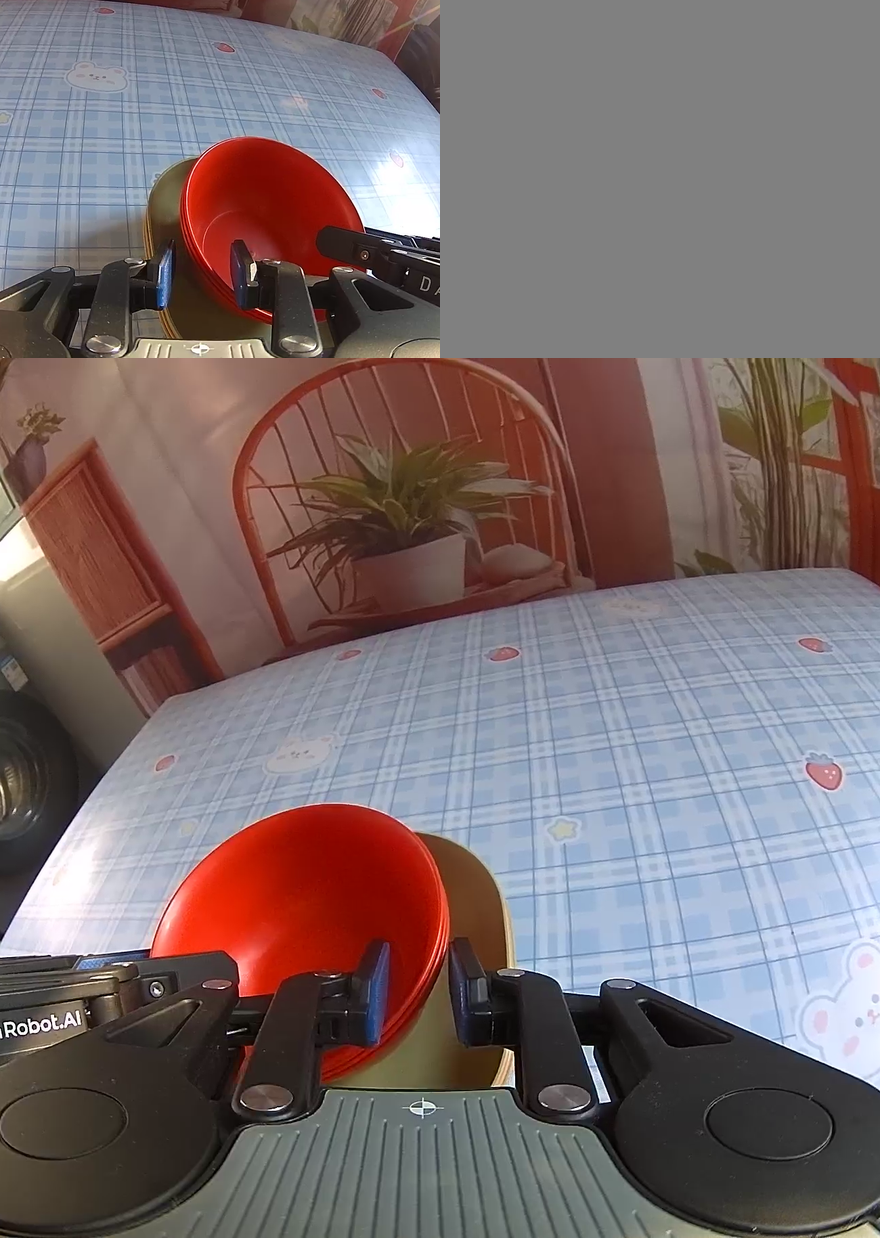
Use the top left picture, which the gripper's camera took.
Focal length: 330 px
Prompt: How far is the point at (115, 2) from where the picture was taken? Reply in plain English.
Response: The range from the camera to the point at (115, 2) is 437 mm.

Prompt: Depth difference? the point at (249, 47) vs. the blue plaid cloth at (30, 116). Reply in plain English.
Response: The point at (249, 47) sits deeper in the scene than the blue plaid cloth at (30, 116), by 191 mm.

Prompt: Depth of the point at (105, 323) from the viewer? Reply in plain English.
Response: Relative to the camera, the point at (105, 323) sits at a depth of 67 mm.

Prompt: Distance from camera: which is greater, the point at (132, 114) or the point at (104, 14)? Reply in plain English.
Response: Comparing the point at (132, 114) with the point at (104, 14), the object at greater depth is the point at (104, 14).

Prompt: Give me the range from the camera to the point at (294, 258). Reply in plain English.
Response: The distance between the lens and the point at (294, 258) is 208 mm.

